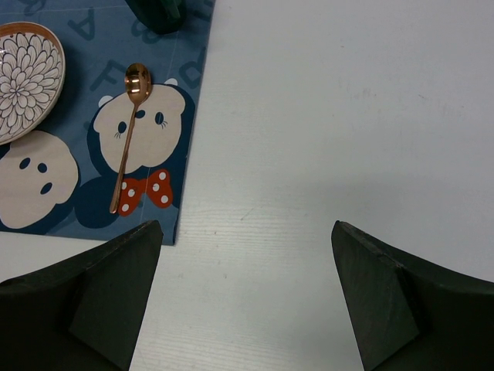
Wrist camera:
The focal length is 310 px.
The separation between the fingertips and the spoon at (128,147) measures 31.0 centimeters.
